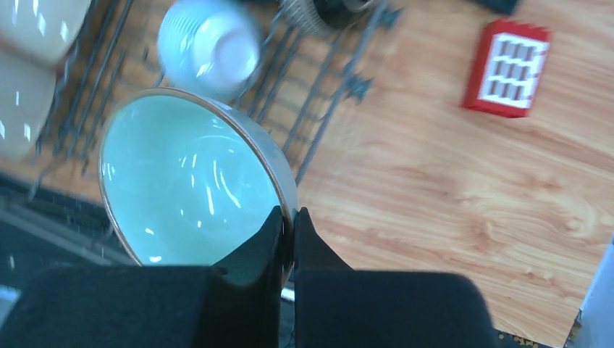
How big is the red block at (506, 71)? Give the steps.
Real size ≈ 10.1 cm
Opposite edges: (494, 114), (520, 23)
Size in the image = √((520 - 494)² + (114 - 23)²) = 95 px
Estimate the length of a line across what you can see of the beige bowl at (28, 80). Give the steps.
Real size ≈ 9.3 cm
Opposite edges: (27, 61), (27, 152)
Size in the image = 152 - 61 = 91 px
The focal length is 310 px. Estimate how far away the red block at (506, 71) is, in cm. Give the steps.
Depth = focal length · real size / size in the image = 310 · 10.1 / 95 = 33.0 cm
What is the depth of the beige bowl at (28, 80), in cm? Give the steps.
Depth = focal length · real size / size in the image = 310 · 9.3 / 91 = 31.7 cm
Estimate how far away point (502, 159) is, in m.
0.389
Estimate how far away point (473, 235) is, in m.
0.401
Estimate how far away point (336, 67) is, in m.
0.378
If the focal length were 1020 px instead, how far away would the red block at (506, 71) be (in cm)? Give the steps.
Depth = focal length · real size / size in the image = 1020 · 10.1 / 95 = 108.4 cm
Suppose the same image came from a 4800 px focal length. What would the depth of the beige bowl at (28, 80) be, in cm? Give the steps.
Depth = focal length · real size / size in the image = 4800 · 9.3 / 91 = 490.5 cm
